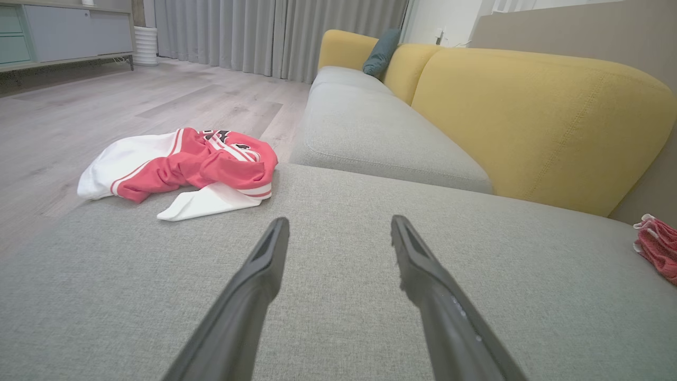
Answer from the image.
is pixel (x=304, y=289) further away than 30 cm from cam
no

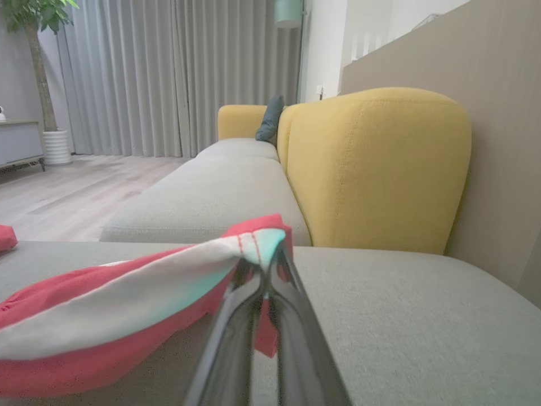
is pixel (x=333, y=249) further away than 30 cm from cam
yes

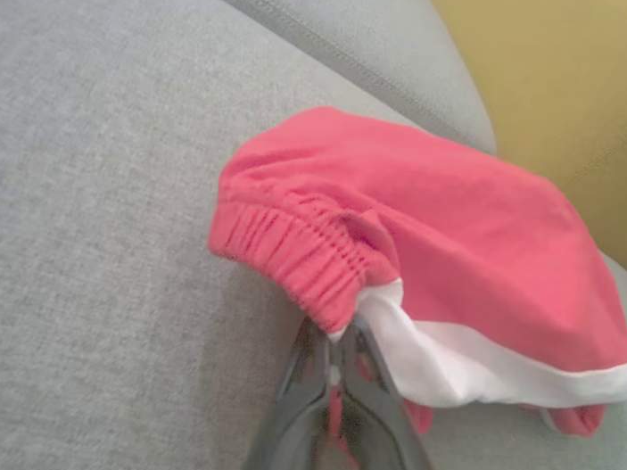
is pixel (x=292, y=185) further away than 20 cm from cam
no

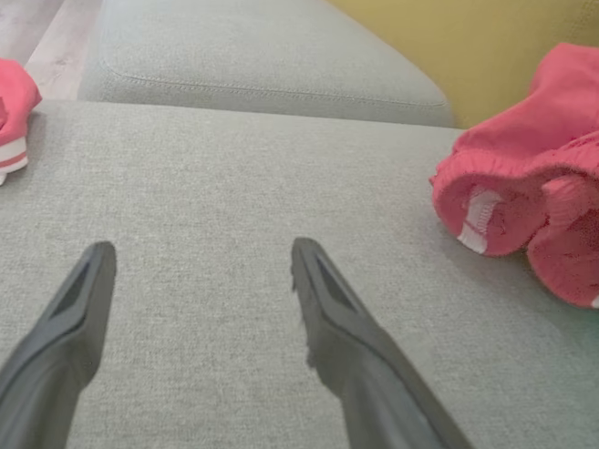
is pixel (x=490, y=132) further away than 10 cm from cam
yes

